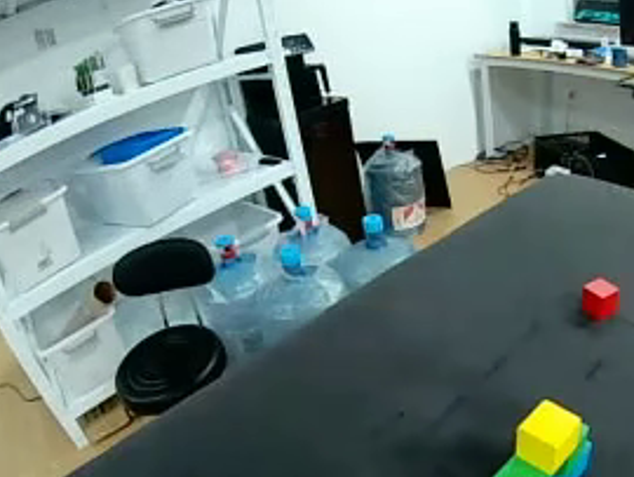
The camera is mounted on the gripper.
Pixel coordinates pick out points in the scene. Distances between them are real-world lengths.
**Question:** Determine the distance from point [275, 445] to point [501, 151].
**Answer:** 9.9 feet

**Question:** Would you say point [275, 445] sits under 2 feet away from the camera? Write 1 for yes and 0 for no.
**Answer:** 1

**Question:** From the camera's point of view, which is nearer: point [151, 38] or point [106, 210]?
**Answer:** point [151, 38]

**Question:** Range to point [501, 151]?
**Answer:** 10.0 feet

